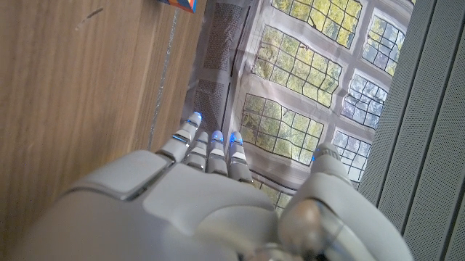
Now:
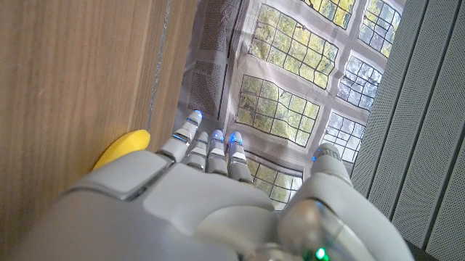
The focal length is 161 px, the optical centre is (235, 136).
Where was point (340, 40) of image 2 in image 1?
[344, 59]
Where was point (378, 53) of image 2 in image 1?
[382, 71]
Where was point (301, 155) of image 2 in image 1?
[305, 174]
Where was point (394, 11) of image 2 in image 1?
[398, 31]
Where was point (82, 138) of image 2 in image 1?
[76, 179]
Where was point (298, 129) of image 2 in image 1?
[301, 148]
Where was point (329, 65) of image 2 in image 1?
[333, 84]
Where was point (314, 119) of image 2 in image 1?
[318, 137]
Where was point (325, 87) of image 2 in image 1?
[328, 105]
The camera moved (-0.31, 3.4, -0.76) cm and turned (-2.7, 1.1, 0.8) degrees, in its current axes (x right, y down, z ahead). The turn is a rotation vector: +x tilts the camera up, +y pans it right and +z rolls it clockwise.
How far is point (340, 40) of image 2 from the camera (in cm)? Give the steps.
Match in image 1: (344, 59)
Lens distortion: small, but non-square pixels can throw off triangulation
Estimated depth ≈ 61.7 cm
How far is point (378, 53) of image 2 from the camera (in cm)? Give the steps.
Match in image 1: (382, 71)
Lens distortion: small, but non-square pixels can throw off triangulation
Estimated depth ≈ 66.8 cm
